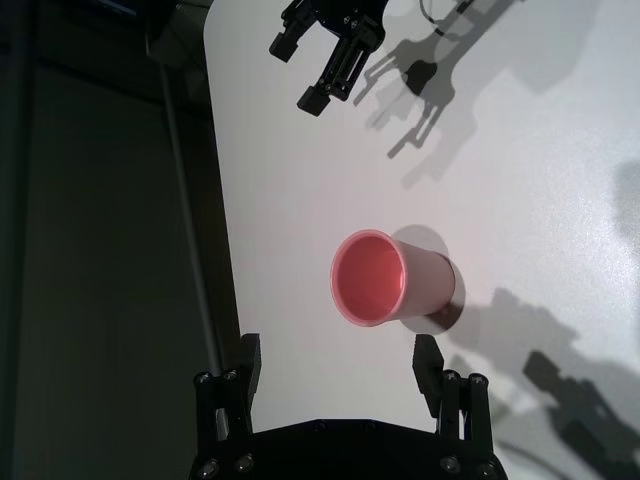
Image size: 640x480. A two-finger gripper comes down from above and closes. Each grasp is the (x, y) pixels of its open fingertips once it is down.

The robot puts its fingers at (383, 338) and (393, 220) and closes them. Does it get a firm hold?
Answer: Yes

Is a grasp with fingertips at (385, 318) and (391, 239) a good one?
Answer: No

